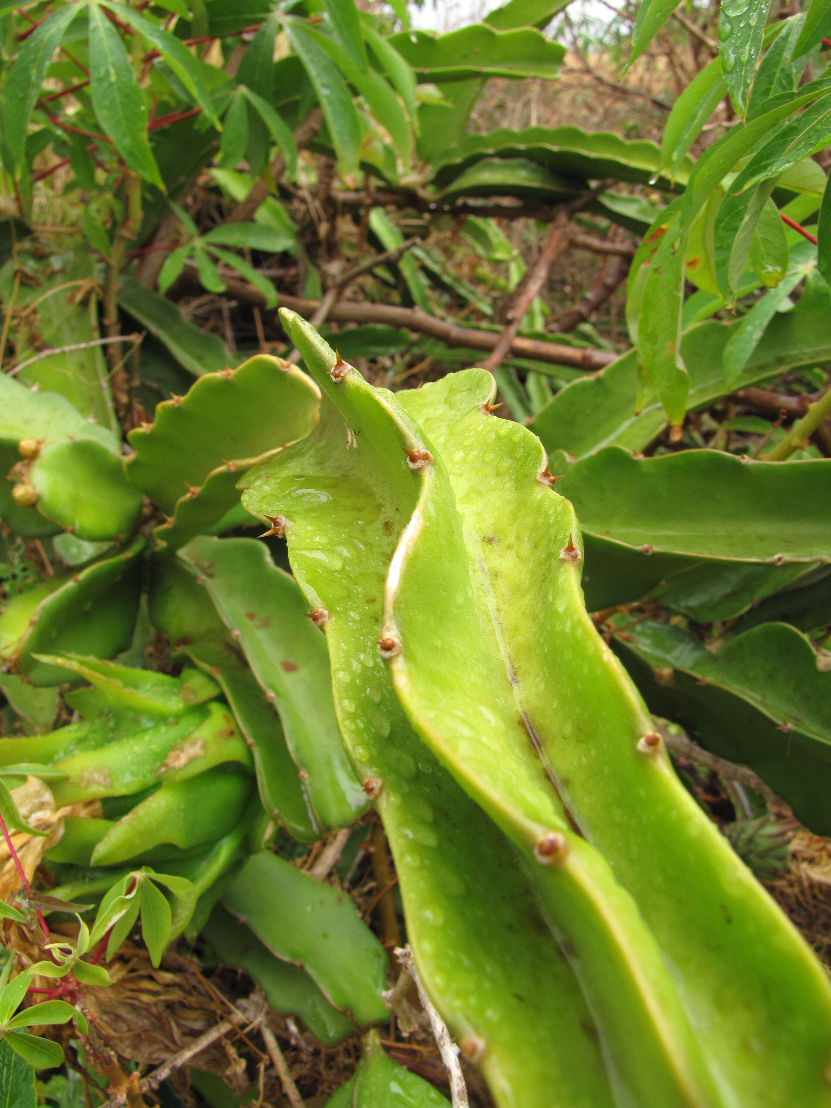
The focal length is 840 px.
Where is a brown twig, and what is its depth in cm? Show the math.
Position in the image: (421, 325)
Endpoints: (188, 278), (617, 358)
Size in the image = √((617 − 188)² + (358 − 278)²) = 436 px
True size ≈ 34.4 cm
Depth = focal length × true size / size in the image = 840 × 34.4 / 436 = 66.3 cm
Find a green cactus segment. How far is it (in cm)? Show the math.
Position in the image: (283, 665)
Endpoints: (225, 538), (353, 820)
Size in the image = √((353 − 225)² + (820 − 538)²) = 310 px
True size ≈ 16.1 cm
Depth = focal length × true size / size in the image = 840 × 16.1 / 310 = 43.6 cm
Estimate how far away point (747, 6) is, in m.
0.299
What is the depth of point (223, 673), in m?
0.433
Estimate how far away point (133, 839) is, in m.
0.355
